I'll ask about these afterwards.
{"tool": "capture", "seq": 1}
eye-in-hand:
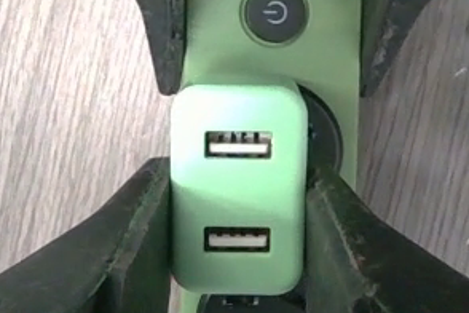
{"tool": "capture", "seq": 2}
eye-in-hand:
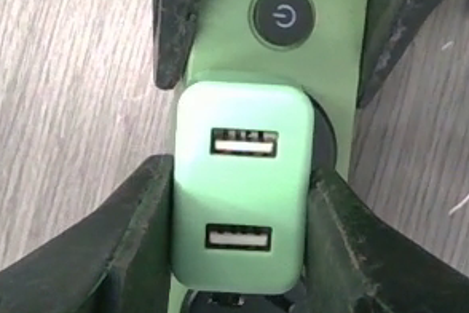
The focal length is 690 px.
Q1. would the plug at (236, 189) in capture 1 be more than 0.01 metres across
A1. Yes

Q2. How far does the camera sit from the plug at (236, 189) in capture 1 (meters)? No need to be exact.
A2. 0.13 metres

